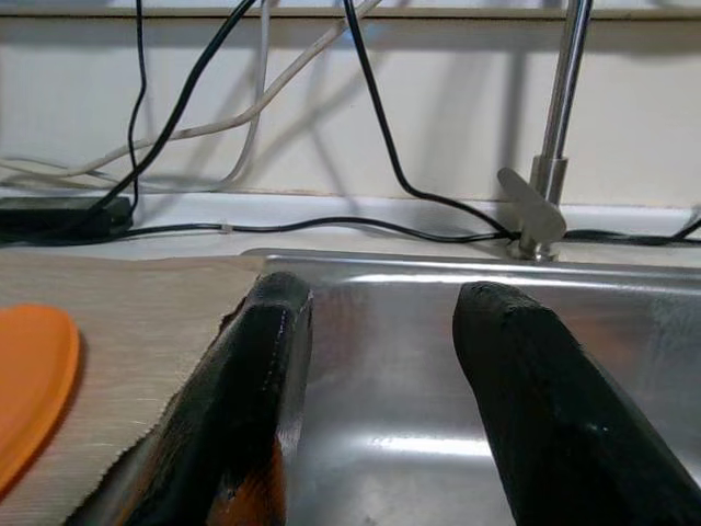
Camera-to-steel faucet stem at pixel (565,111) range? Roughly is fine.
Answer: roughly 35 cm
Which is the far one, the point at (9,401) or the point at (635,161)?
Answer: the point at (635,161)
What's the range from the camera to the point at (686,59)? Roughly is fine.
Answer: roughly 39 cm
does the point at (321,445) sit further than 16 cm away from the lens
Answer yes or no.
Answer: yes
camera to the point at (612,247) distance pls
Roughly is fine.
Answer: roughly 43 cm
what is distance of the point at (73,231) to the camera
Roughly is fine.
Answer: roughly 41 cm
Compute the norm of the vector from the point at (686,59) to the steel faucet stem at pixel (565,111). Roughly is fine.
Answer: roughly 14 cm
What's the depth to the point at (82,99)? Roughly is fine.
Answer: roughly 43 cm
